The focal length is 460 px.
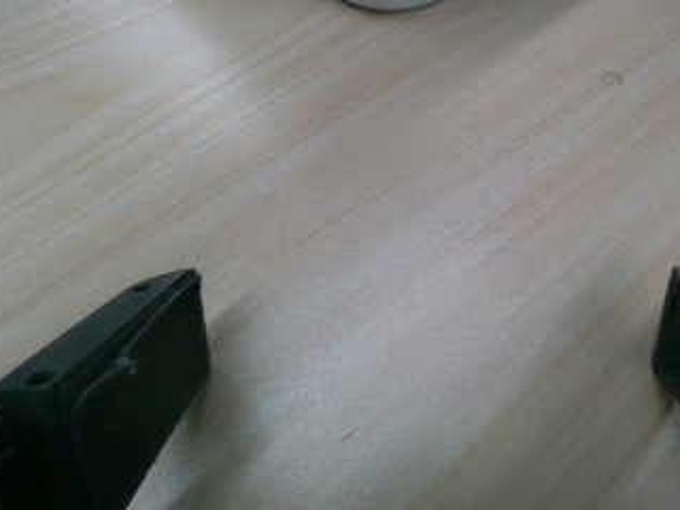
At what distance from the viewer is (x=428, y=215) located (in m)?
0.11

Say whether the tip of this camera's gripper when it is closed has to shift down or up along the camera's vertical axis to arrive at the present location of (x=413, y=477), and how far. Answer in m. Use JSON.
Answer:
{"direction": "down", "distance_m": 0.036}

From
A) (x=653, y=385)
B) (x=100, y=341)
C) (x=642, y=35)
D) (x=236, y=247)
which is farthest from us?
(x=642, y=35)

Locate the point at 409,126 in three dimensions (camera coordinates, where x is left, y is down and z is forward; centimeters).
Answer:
(-1.9, -3.5, 12.4)

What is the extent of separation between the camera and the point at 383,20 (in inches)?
5.65

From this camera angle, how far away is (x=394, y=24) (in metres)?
0.14

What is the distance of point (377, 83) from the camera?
132 mm

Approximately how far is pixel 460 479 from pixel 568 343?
36 mm

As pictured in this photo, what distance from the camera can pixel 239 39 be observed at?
0.471ft

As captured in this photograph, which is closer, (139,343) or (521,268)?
(139,343)

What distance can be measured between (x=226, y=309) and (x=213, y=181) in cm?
3.5

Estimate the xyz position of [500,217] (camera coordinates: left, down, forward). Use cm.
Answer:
(-3.9, -0.9, 10.9)

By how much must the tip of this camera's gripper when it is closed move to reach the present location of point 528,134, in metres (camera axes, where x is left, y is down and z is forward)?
(-0.030, -0.039, 0.009)

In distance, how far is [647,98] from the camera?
0.402 feet

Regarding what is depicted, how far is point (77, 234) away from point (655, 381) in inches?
5.29

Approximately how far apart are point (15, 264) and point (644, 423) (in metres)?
0.14

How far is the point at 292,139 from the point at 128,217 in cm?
4.5

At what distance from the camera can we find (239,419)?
93 mm

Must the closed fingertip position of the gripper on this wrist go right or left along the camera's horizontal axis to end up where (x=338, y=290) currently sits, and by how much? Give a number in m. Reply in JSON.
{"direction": "left", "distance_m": 0.021}

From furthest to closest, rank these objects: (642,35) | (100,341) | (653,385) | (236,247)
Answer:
(642,35) > (236,247) > (653,385) > (100,341)

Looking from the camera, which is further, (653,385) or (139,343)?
(653,385)

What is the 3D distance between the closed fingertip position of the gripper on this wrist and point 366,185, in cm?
2.8

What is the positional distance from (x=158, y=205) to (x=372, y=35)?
0.08 metres

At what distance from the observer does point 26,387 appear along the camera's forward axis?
0.182 ft

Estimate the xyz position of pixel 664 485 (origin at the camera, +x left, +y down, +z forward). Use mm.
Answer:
(-61, 44, 81)

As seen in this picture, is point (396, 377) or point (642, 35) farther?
point (642, 35)

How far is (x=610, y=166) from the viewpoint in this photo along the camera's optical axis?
0.372 feet
